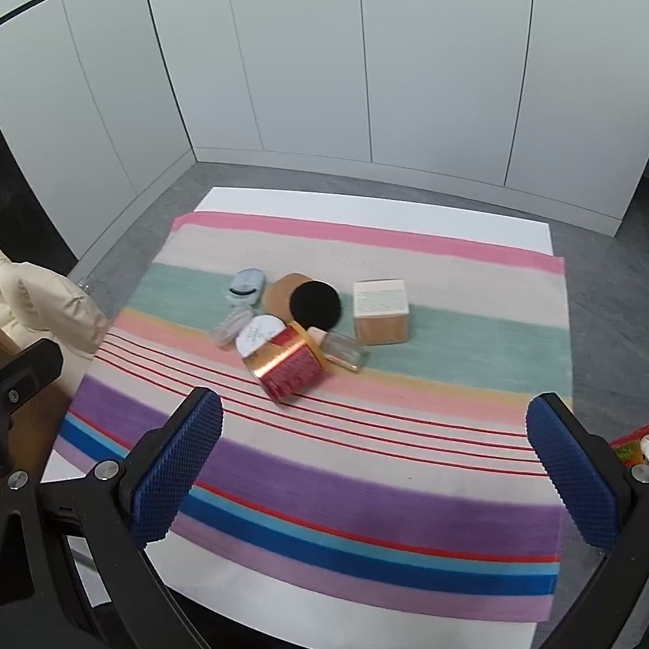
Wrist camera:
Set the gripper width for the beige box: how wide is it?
0.052 m or so.

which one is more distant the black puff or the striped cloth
The black puff lies farther out.

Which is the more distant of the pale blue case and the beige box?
the pale blue case

